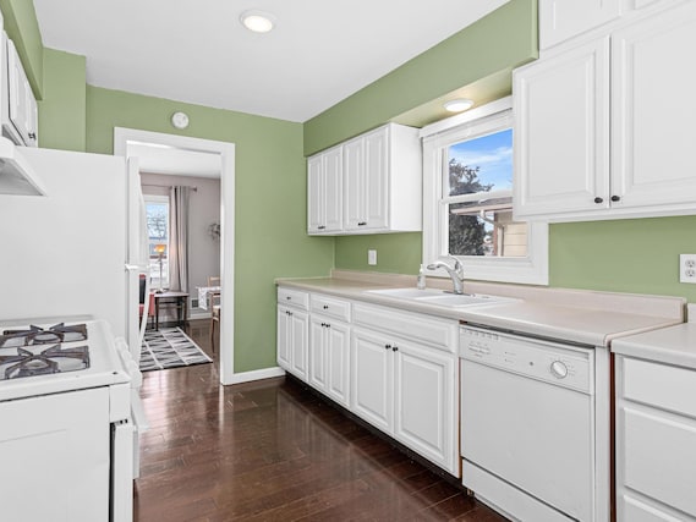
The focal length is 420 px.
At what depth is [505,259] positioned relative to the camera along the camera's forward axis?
99.7 inches

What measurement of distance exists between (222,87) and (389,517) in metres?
3.03

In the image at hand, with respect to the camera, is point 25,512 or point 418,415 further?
point 418,415

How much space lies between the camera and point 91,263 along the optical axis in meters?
2.11

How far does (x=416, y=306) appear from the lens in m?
2.19

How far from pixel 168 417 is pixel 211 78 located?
2460 mm

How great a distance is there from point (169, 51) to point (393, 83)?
4.82ft

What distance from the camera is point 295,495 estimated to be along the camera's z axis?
2023 mm

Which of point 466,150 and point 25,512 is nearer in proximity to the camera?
point 25,512

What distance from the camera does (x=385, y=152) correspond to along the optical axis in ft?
9.84

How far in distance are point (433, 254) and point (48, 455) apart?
251 cm

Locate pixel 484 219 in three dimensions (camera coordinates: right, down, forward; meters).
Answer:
(0.90, -0.27, 2.77)

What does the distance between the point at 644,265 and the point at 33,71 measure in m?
3.22

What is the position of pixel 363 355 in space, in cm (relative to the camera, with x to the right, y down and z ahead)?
(10, 60, 264)

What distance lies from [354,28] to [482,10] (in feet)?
2.26

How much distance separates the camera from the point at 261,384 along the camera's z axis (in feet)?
12.1

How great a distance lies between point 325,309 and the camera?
306 cm

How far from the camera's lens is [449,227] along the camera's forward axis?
3.00 meters

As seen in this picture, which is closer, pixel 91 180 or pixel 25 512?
pixel 25 512

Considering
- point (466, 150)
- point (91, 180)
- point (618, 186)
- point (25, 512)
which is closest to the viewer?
point (25, 512)

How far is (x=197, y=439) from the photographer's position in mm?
2605

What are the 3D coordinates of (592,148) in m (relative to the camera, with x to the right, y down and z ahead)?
(1.03, -0.48, 1.79)

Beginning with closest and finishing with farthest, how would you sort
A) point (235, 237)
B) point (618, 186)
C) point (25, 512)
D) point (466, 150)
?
point (25, 512) → point (618, 186) → point (466, 150) → point (235, 237)
